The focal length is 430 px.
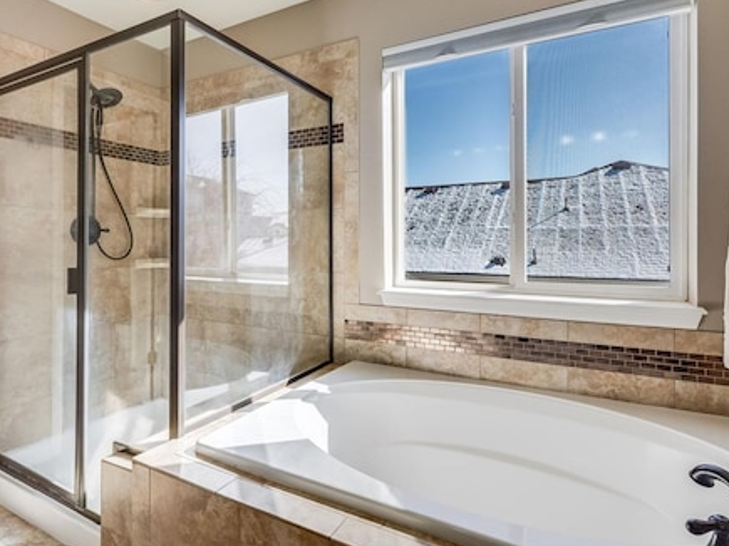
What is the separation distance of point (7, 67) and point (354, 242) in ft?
6.33

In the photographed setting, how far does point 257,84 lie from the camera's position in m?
1.95

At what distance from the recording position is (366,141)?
7.01 ft

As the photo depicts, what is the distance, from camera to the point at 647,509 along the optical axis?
4.79 feet

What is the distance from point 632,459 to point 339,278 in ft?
4.48

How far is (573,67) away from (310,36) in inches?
51.2

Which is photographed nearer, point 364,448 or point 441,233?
point 364,448

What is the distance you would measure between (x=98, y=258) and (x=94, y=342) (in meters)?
0.37

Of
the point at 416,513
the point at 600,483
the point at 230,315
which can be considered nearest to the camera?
the point at 416,513

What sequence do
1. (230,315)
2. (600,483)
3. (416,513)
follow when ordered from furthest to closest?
(230,315) > (600,483) > (416,513)

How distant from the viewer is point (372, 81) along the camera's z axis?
2.10 meters

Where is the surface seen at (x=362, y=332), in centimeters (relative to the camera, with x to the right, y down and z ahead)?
(-2, 29, 223)

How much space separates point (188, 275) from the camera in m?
1.56

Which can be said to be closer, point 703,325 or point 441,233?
point 703,325

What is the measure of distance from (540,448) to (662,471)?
1.18ft

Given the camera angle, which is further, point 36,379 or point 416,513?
point 36,379

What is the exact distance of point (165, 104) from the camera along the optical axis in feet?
4.90

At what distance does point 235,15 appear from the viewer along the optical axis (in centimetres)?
232

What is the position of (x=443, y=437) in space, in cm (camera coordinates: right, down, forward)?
(31, 65, 182)

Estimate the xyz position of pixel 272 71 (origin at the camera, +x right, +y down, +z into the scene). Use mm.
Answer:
(-446, -969, 1973)

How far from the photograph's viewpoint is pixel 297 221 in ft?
7.03

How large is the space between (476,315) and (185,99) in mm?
1478

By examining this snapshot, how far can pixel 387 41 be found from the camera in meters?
2.06
